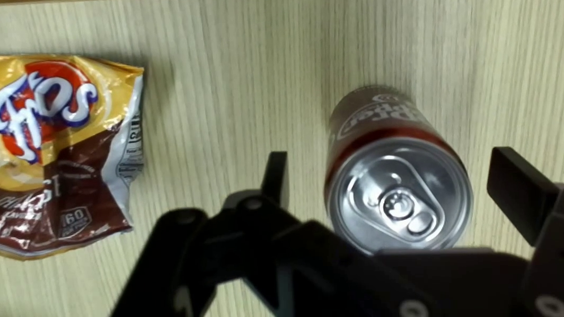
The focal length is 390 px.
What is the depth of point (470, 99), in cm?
23.7
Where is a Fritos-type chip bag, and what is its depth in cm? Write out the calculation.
Location: (57, 101)
Opposite edges: (58, 55), (58, 252)
Apparent span = 252 − 55 = 197 px
True span ≈ 10.9 cm
Distance from the camera = focal length × true span / apparent span = 390 × 10.9 / 197 = 21.6 cm
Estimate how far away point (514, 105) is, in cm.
23.6
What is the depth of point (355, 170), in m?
0.143
